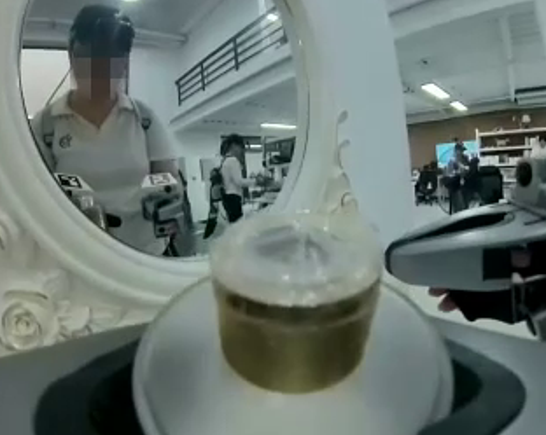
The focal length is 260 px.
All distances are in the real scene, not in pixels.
Prompt: I want to know how far point (492, 140) is from point (48, 123).
Response: About 232.1 inches.

Prompt: Point (58, 124) to point (98, 241), how far?
Response: About 5.3 inches.

Prompt: Along the viewing direction, how far away is point (58, 124)?
Response: About 8.9 inches.

Prompt: How much greater is the camera distance to point (492, 140) than to point (98, 193)?
Response: About 145.1 inches.

Prompt: Please tell me the depth of point (55, 91) as seen from the camera.
Response: About 8.6 inches.

Prompt: From the camera, how far is point (317, 180)?
Response: About 18.3 inches.

